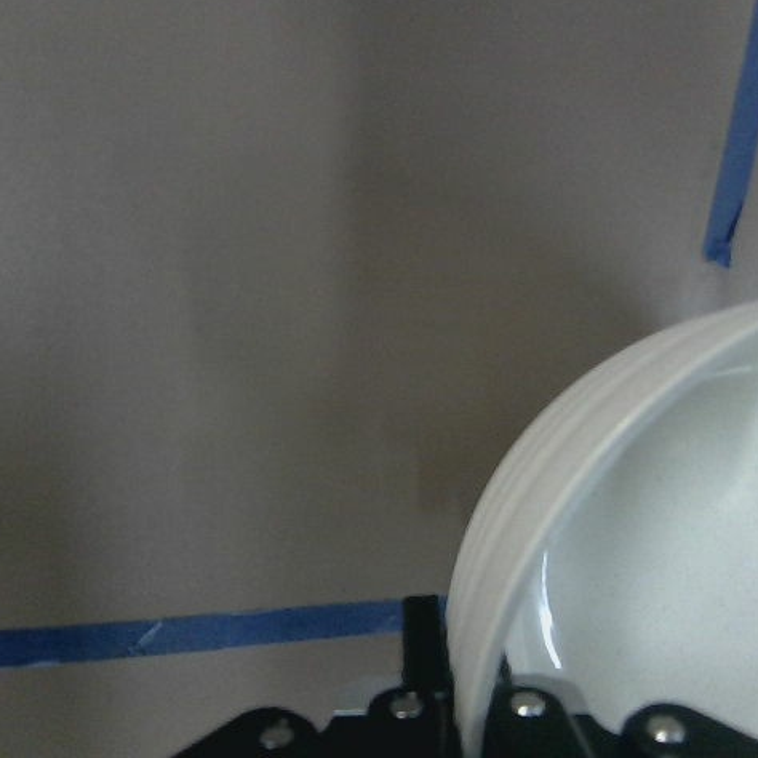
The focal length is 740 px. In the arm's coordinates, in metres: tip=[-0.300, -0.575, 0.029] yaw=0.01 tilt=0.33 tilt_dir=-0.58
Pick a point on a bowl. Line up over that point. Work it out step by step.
Bowl: pixel (702, 520)
Going straight down, the gripper lands at: (401, 566)
Offset right in the image ~ 0.077 m
Offset up in the image ~ 0.009 m
Image right, in the arm's axes = (cos(yaw), sin(yaw)) = (cos(0.01), sin(0.01)) = (1.000, 0.010)
Image up, in the arm's axes = (-sin(yaw), cos(yaw)) = (-0.010, 1.000)
Move = offset right * image right + offset up * image up = 0.077 * (1.000, 0.010) + 0.009 * (-0.010, 1.000) = (0.077, 0.010) m
New position = tip + move = (-0.300, -0.575) + (0.077, 0.010) = (-0.223, -0.565) m
Length of the move = sqrt(0.077**2 + 0.010**2) = 0.078 m
Lined up already (within 0.02 m)? 0.078 >= 0.02, so no
